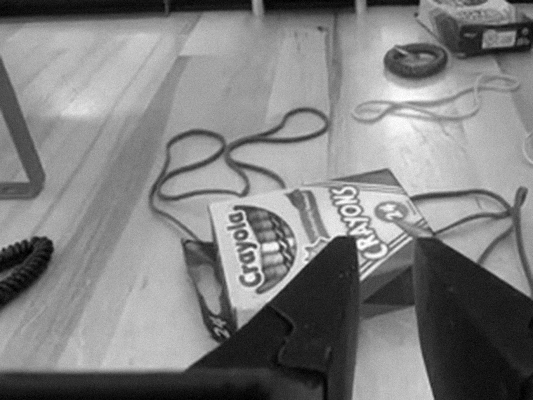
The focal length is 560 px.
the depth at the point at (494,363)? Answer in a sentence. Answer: Measured from the camera, the point at (494,363) is 6.4 centimetres away.
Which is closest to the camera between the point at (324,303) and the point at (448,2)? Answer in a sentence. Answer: Of the point at (324,303) and the point at (448,2), nearest the camera position is the point at (324,303).
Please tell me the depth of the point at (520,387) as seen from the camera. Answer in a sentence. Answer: By my estimate, the point at (520,387) is 5.7 centimetres from the camera.
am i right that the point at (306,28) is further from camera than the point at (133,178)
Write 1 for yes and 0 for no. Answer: 1
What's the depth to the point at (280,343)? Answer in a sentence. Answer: The camera sees the point at (280,343) at a depth of 6.7 centimetres.
